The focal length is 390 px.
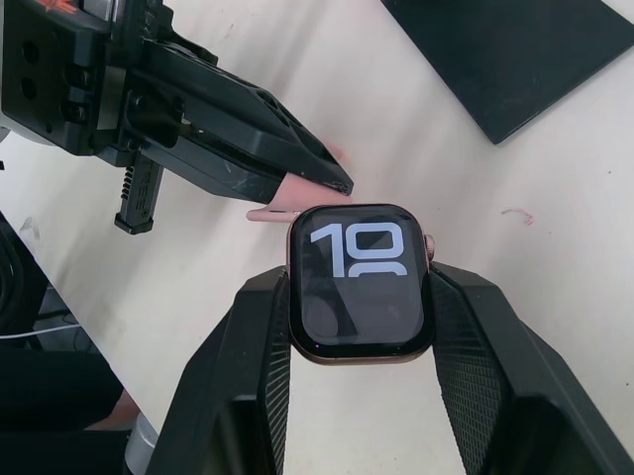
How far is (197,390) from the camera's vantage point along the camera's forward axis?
0.201 feet

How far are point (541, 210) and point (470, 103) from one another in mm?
54

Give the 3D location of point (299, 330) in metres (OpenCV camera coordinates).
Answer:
(-0.004, 0.022, 0.091)

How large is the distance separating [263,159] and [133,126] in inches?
1.84

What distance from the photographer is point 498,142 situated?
156 mm

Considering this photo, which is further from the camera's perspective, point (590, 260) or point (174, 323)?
point (174, 323)

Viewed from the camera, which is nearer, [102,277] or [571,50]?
[571,50]

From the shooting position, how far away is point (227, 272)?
22.5cm

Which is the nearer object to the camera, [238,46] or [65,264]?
[238,46]

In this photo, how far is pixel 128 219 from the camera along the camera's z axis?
0.523ft

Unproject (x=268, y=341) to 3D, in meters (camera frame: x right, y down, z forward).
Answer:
(-0.008, 0.018, 0.067)

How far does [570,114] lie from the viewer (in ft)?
0.477

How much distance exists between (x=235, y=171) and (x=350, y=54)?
126 millimetres

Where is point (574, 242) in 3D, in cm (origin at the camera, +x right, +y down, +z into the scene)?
(9.2, 0.3, 13.7)

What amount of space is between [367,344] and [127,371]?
232 mm

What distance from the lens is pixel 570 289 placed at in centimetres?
13.5

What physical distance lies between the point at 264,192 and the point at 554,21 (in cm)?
13.5

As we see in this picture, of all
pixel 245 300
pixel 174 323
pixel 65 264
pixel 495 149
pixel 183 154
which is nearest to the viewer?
pixel 245 300

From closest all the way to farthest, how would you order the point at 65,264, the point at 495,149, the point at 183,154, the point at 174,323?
the point at 183,154
the point at 495,149
the point at 174,323
the point at 65,264

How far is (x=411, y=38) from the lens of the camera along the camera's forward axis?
0.186 meters

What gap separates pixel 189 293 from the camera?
9.49 inches

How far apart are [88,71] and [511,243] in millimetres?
155

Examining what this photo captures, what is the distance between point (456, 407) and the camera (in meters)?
0.077
